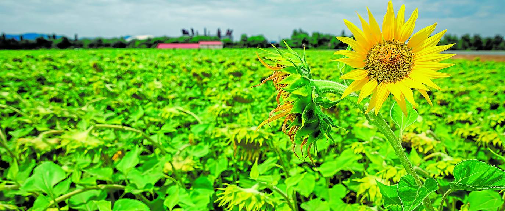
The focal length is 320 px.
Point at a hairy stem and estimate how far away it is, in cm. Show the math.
Position in the image: (144, 136)
Edge pixels: (94, 125), (182, 177)
Size in the image = sqrt((182 - 94)^2 + (177 - 125)^2) = 102 px
Physical size: about 34.5 cm
Depth = focal length * physical size / size in the image = 320 * 34.5 / 102 = 108.2 cm
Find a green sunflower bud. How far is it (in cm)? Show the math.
Position in the image: (297, 100)
Edge pixels: (275, 47), (312, 161)
Size in the image = sqrt((312 - 275)^2 + (161 - 47)^2) = 120 px
Physical size: about 19.3 cm
Depth = focal length * physical size / size in the image = 320 * 19.3 / 120 = 51.5 cm
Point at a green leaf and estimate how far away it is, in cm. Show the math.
Position in the image: (44, 178)
Edge pixels: (21, 189), (63, 168)
Size in the image = sqrt((63 - 21)^2 + (189 - 168)^2) = 47 px
Physical size: about 14.5 cm
Depth = focal length * physical size / size in the image = 320 * 14.5 / 47 = 98.7 cm
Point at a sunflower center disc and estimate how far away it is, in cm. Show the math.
Position in the image: (389, 61)
Edge pixels: (364, 68), (413, 55)
Size in the image = sqrt((413 - 364)^2 + (68 - 55)^2) = 51 px
Physical size: about 8.0 cm
Depth = focal length * physical size / size in the image = 320 * 8.0 / 51 = 50.2 cm
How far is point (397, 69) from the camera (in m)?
0.504
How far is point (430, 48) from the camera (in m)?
0.500
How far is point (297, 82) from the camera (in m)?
0.508
